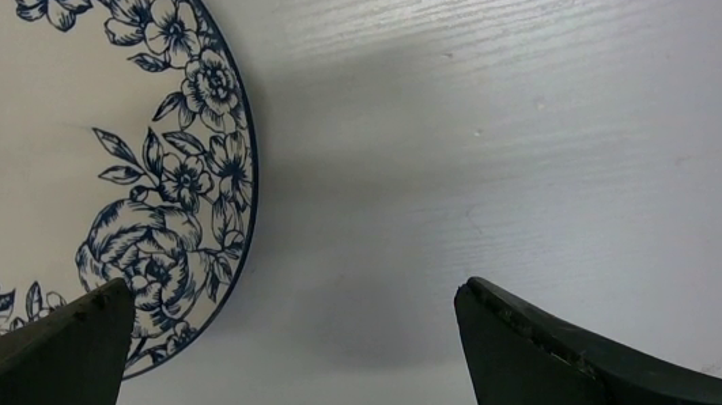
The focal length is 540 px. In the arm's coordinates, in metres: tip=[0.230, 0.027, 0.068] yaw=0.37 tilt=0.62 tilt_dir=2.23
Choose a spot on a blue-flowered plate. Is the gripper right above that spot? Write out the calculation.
Blue-flowered plate: at (56, 133)
Spot straight below the gripper: (332, 213)
Gap right in the image ≈ -0.119 m
Gap up in the image ≈ 0.033 m
Image right, in the arm's axes = (cos(yaw), sin(yaw)) = (cos(0.37), sin(0.37)) = (0.932, 0.362)
Image up, in the arm's axes = (-sin(yaw), cos(yaw)) = (-0.362, 0.932)
Move = gap right × image right + gap up × image up = -0.119 × (0.932, 0.362) + 0.033 × (-0.362, 0.932) = (-0.123, -0.012) m
Goal = tip + move = (0.230, 0.027) + (-0.123, -0.012) = (0.107, 0.015) m
Length of the move = √((-0.123)² + (-0.012)²) = 0.124 m
Lined up (within 0.02 m)? 0.124 ≥ 0.02, so no
